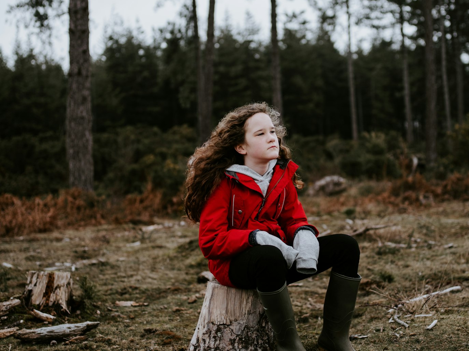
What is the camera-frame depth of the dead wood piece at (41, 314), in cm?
393.0
